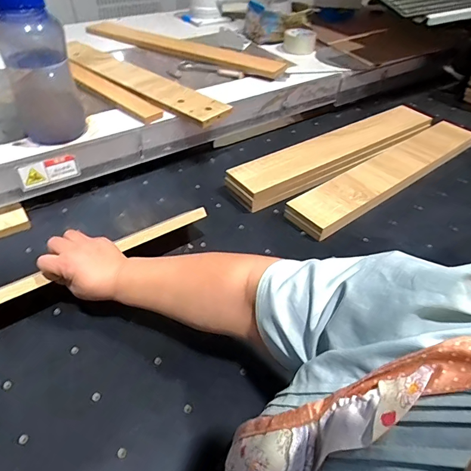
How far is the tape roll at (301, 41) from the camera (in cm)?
108.7
